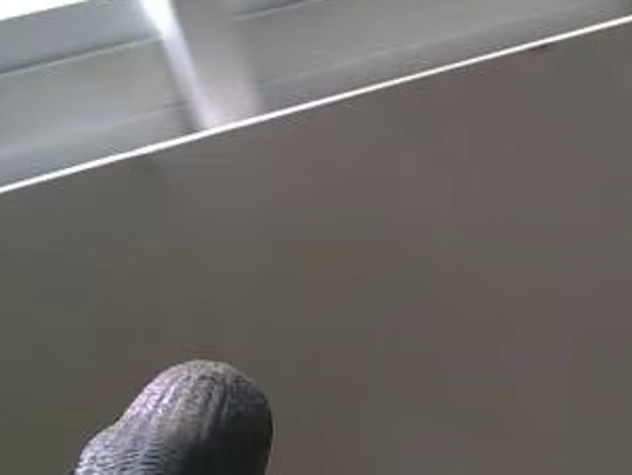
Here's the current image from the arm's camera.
What is the distance between the camera and the spot at pixel <448, 72>? In centimeters, please.
25.3
Quick one: depth of the spot at pixel <148, 265>? In centimeters, please.
23.7
Could you estimate how far the spot at pixel <28, 213> is from the camera? In centimeters, please.
23.2
How far is the spot at pixel <509, 164> from where the picture was taken? In centimeters, please.
25.7
Give me the depth of the spot at pixel <112, 181>. In centimeters, please.
23.6
Along the viewing direction, how far away is the spot at pixel <148, 240>? In centimeters, please.
23.7
Work out how far the spot at pixel <320, 137> is from the camera's viewpoint. In centimeters, please.
24.6
